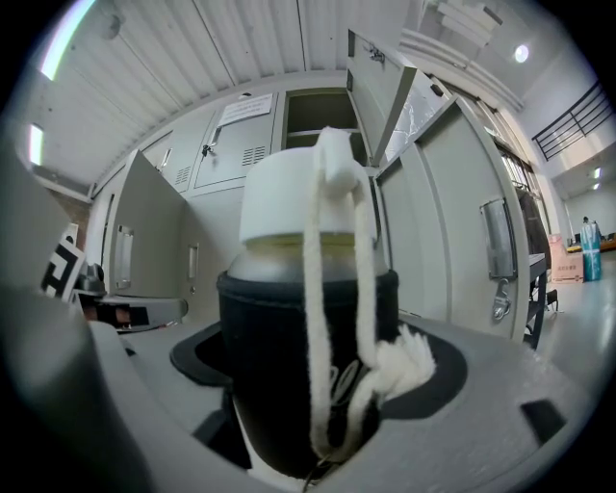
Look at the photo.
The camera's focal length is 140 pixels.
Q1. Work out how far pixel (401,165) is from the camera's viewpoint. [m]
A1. 0.242 m or so.

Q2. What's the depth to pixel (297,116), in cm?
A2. 51.7 cm from the camera.

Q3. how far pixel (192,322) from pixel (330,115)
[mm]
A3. Estimated: 906 mm.

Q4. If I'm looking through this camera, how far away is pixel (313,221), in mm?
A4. It's 69 mm away.

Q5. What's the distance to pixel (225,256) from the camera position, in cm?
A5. About 32.6 cm from the camera.

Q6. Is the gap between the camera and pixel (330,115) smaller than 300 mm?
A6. No.

